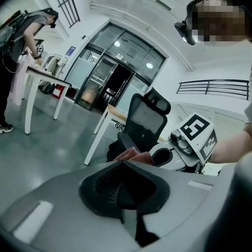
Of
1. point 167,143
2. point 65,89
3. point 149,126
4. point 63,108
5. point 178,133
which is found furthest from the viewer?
point 63,108

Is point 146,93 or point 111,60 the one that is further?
point 111,60

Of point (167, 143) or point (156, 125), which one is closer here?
point (167, 143)

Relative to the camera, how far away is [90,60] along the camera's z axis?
2.290 metres

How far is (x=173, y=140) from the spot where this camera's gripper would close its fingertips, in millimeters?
126

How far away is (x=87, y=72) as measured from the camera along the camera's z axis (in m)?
2.427

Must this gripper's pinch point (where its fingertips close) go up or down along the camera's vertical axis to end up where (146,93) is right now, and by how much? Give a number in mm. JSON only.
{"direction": "up", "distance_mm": 329}

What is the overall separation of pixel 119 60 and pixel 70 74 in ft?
6.985

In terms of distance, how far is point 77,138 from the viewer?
109.9 centimetres

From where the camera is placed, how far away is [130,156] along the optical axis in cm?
15.3

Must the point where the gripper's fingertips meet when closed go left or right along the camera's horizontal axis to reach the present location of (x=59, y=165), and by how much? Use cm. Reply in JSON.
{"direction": "left", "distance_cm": 68.3}

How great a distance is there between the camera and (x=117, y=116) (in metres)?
0.668

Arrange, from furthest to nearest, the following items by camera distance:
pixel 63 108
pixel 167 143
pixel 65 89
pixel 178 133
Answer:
1. pixel 63 108
2. pixel 65 89
3. pixel 167 143
4. pixel 178 133

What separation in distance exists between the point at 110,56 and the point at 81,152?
354.7 cm

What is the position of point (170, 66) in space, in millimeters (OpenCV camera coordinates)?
(2205, -2922, 2781)

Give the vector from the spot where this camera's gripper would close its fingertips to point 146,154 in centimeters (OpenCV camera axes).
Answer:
(3.9, 0.7, 3.2)

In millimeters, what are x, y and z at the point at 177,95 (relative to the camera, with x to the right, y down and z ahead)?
(2417, -1386, 2942)

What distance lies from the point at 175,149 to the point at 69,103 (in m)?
3.218

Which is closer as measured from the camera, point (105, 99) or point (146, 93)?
point (146, 93)

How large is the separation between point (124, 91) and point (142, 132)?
9.186ft

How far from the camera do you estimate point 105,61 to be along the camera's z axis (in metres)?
2.449

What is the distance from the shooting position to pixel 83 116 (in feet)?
6.651

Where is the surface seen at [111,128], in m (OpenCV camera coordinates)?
(-0.514, 0.079, 2.606)

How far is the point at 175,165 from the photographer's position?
0.422 feet

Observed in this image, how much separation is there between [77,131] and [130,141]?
1307mm

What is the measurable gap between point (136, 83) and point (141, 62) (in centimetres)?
104.4

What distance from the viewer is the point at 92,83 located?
103.67 inches
